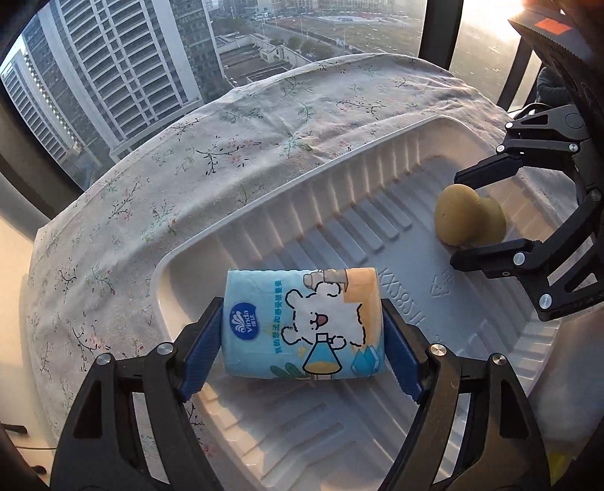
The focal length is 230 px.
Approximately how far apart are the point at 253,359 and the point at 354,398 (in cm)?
6.1

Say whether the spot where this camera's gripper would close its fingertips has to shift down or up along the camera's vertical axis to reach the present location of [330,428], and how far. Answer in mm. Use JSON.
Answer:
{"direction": "down", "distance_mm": 67}

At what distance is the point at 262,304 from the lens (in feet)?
0.335

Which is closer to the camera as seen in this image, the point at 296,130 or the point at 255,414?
the point at 255,414

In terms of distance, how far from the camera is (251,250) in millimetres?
137

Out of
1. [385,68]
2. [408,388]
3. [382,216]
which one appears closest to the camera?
[408,388]

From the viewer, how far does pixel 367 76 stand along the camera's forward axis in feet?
0.829

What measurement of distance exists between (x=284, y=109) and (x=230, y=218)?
0.157 m

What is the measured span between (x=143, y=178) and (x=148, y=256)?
0.317 ft

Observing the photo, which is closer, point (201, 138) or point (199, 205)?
point (199, 205)

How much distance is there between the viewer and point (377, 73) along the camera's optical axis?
258 mm

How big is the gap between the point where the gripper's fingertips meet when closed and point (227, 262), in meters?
0.048

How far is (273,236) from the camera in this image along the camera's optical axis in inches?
5.53

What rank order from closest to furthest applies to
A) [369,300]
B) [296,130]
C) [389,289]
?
[369,300]
[389,289]
[296,130]

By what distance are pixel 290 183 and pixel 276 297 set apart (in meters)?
0.066

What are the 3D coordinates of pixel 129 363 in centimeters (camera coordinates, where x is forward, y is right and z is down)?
(6.3, -6.6, 4.7)

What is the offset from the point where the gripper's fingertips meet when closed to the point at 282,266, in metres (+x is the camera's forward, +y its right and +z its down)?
(0.010, -0.010, -0.020)

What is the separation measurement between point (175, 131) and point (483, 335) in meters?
0.342

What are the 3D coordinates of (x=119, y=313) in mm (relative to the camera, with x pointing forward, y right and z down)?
(131, -136, 54)

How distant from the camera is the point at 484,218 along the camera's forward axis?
10.8 centimetres

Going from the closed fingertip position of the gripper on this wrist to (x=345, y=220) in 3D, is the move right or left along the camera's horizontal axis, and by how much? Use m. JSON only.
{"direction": "right", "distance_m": 0.031}

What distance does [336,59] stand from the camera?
263 millimetres

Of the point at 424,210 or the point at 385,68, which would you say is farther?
the point at 385,68

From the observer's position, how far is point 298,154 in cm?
17.8

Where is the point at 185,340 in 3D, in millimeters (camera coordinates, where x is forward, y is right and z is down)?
(78, -45, 39)

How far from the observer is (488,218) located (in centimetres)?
10.8

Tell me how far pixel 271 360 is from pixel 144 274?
11.9 cm
